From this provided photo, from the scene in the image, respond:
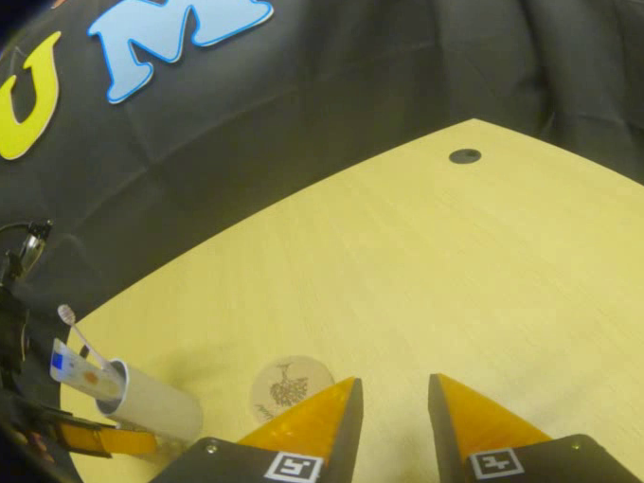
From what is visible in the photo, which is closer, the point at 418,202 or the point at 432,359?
the point at 432,359

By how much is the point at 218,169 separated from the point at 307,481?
563 millimetres

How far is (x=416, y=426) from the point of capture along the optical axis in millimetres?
180

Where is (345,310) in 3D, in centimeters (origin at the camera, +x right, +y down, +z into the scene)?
(2.2, 7.7, 30.3)

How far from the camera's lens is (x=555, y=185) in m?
0.331

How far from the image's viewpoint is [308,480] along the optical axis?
0.191 ft

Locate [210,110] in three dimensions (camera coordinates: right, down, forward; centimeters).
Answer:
(-20.2, -25.8, 47.6)

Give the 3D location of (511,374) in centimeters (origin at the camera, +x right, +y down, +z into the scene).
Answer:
(13.8, 11.2, 18.1)

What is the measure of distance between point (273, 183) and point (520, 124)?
0.597 metres

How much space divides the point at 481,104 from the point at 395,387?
0.671 metres

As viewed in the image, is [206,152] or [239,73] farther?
[206,152]

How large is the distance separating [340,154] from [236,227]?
0.249 meters

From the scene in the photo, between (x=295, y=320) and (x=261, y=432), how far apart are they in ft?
0.744

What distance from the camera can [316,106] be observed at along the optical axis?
518 mm

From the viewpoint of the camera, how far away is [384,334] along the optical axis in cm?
26.1

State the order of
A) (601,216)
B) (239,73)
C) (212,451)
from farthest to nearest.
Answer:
1. (239,73)
2. (601,216)
3. (212,451)

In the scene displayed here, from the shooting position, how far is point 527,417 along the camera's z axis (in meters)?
0.148

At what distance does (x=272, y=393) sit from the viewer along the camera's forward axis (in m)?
0.247

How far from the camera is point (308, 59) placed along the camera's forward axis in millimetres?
460

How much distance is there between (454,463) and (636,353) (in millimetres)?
217

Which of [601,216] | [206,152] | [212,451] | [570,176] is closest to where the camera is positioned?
[212,451]

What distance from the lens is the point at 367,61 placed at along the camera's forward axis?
0.486 metres

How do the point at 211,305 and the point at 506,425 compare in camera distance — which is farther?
the point at 211,305
